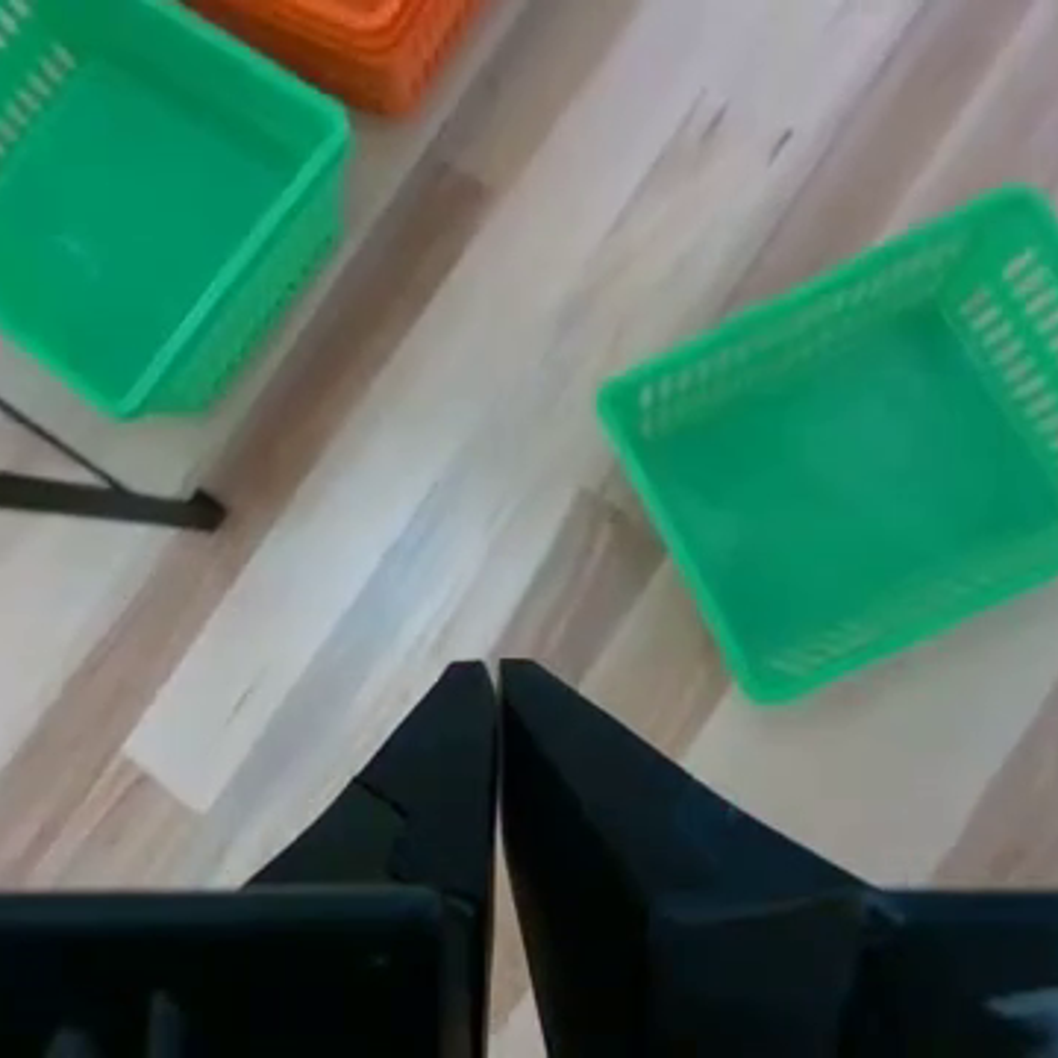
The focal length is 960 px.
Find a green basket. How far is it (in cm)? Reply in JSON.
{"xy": [924, 436], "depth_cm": 34.3}
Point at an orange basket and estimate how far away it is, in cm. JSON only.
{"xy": [368, 45], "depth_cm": 28.0}
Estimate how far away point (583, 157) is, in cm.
38.3
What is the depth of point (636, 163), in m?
0.38
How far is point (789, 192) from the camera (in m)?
0.37
